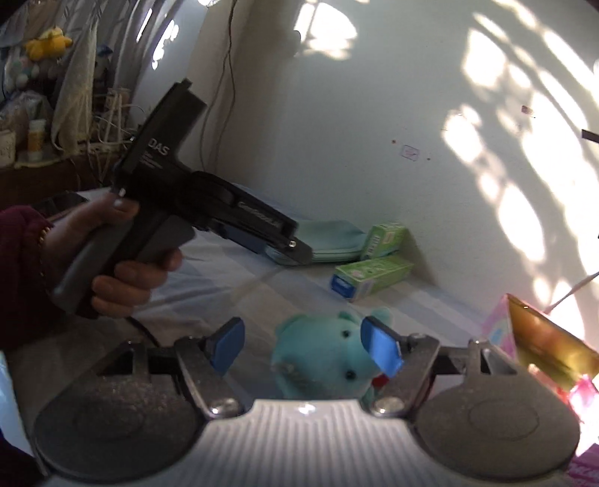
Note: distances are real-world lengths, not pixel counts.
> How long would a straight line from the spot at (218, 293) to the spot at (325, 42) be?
approx. 608 mm
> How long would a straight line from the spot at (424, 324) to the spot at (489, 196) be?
approx. 271 mm
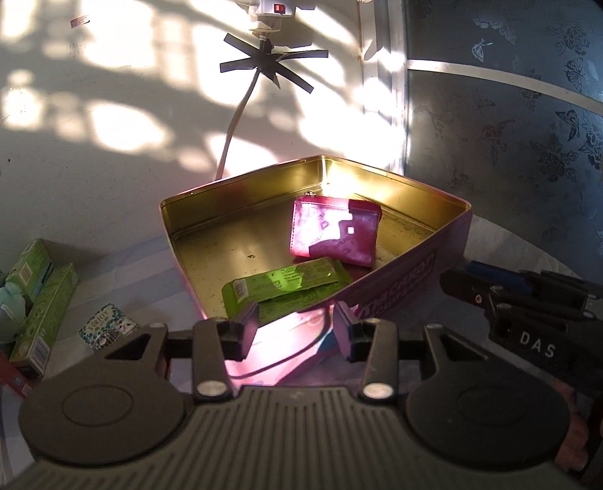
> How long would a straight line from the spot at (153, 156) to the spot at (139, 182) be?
approx. 49 mm
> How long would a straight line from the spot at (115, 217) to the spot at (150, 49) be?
approx. 277 mm
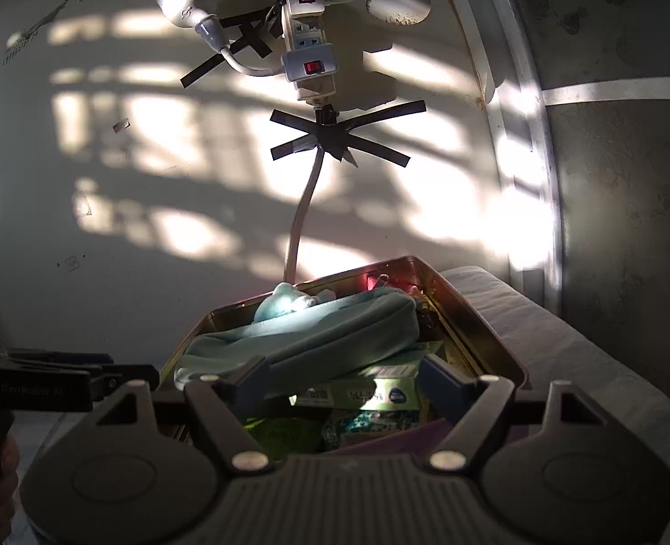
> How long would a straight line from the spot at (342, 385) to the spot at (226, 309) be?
approx. 265 mm
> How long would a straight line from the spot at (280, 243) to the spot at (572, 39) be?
approx. 502 mm
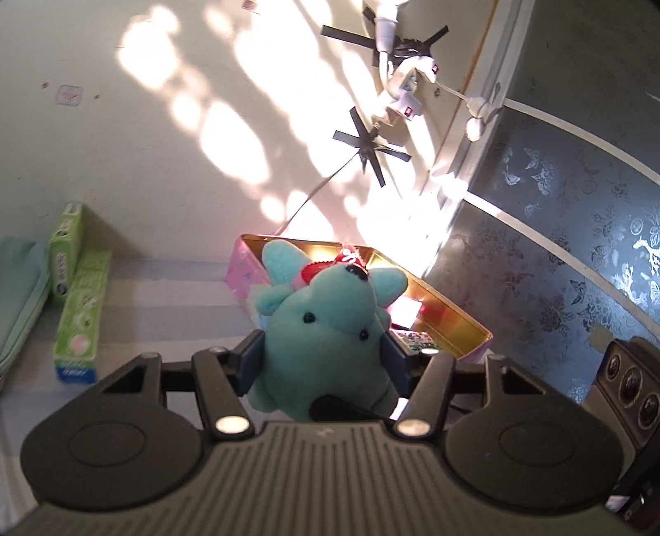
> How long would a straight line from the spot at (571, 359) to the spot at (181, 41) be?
approx. 910 mm
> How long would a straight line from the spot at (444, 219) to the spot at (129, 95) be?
approx. 721 mm
